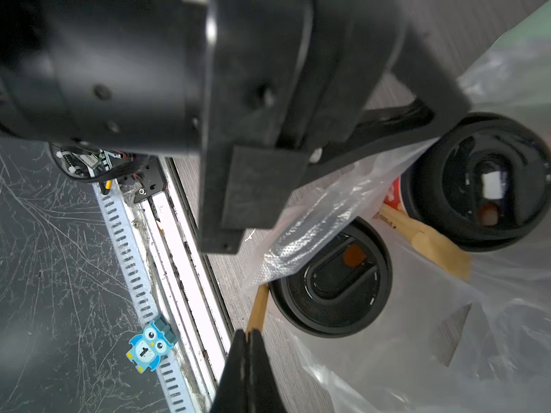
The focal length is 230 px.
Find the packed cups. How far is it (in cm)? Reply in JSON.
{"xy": [332, 282], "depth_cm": 15.8}
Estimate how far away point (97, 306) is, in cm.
37.1
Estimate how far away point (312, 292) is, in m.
0.157
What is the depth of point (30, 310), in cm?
38.7
